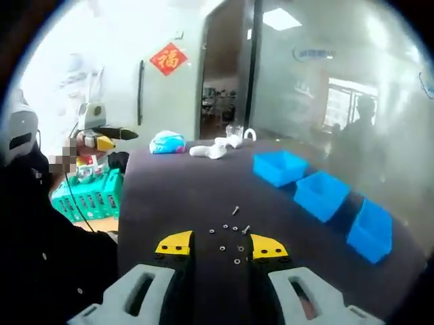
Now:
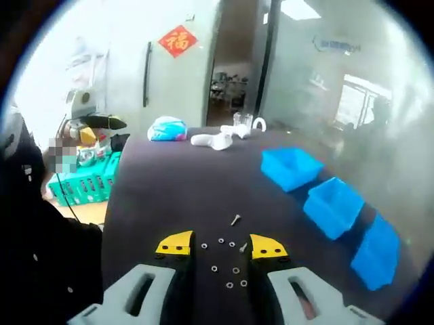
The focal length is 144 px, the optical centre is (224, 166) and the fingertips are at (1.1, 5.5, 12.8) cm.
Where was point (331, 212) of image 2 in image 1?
[320, 199]
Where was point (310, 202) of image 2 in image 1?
[299, 192]
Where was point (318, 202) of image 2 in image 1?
[307, 191]
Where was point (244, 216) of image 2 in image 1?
[241, 210]
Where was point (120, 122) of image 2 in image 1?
[132, 133]
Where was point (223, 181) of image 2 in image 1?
[221, 183]
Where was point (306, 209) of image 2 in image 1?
[297, 198]
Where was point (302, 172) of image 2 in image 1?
[290, 169]
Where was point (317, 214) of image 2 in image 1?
[307, 201]
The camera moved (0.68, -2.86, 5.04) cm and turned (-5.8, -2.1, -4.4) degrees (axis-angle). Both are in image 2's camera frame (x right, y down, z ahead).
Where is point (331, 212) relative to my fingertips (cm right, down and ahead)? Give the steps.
Same point in image 1: (320, 199)
Lens distortion: too large to triangulate
Depth ≈ 20.3 cm
Right of the camera ≈ 20.0 cm
Down from the camera ≈ 8.6 cm
From the fingertips = (right, down, depth) − fingertips = (20.0, 8.6, 20.3) − (1.1, 5.5, 12.8) = (18.9, 3.1, 7.5) cm
Would closing now pinch that exact spot? no
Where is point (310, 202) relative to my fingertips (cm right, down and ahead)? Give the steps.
Same point in image 1: (299, 192)
Lens distortion: too large to triangulate
Depth ≈ 25.4 cm
Right of the camera ≈ 17.7 cm
Down from the camera ≈ 7.5 cm
From the fingertips = (right, down, depth) − fingertips = (17.7, 7.5, 25.4) − (1.1, 5.5, 12.8) = (16.6, 2.0, 12.6) cm
Would closing now pinch that exact spot? no
